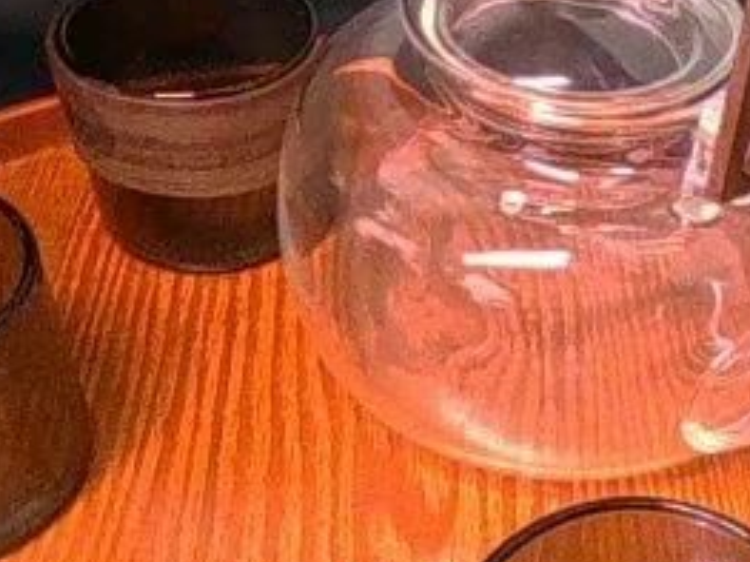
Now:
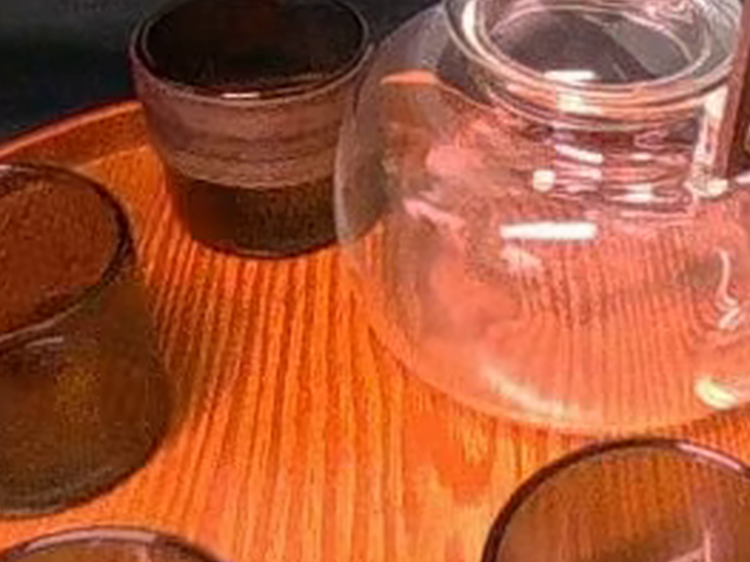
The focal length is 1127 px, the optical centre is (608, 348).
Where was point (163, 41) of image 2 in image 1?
[86, 29]
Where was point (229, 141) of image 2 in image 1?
[159, 145]
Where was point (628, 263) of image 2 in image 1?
[608, 292]
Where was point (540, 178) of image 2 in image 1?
[508, 198]
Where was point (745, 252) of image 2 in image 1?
[740, 282]
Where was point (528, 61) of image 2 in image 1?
[495, 63]
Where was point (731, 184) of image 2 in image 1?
[726, 207]
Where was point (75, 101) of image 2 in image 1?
out of view
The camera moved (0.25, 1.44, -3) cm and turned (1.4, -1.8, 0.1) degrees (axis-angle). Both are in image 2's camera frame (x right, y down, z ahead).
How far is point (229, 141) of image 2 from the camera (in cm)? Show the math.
Match in image 1: (159, 145)
Lens distortion: small
Corrected for the turn = (159, 145) rotated by (-1.4, 1.8, -0.1) degrees = (201, 176)
Disparity in y = 176 - 141 = 35 px
Pixels from centre = 176 - 348 = -172 px
Depth = (focal length * move down - pixels from centre * move ahead) / disparity = (1127 * 1.44 - (-172) * (-3)) / 35 = (1622.88 - 516) / 35 = 1106.88 / 35 = 31.6 cm
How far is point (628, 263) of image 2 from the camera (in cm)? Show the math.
Match in image 1: (608, 292)
Lens distortion: small
Corrected for the turn = (608, 292) rotated by (-1.4, 1.8, -0.1) degrees = (643, 320)
Disparity in y = 320 - 263 = 57 px
Pixels from centre = 320 - 348 = -28 px
Depth = (focal length * move down - pixels from centre * move ahead) / disparity = (1127 * 1.44 - (-28) * (-3)) / 57 = (1622.88 - 84) / 57 = 1538.88 / 57 = 27.0 cm
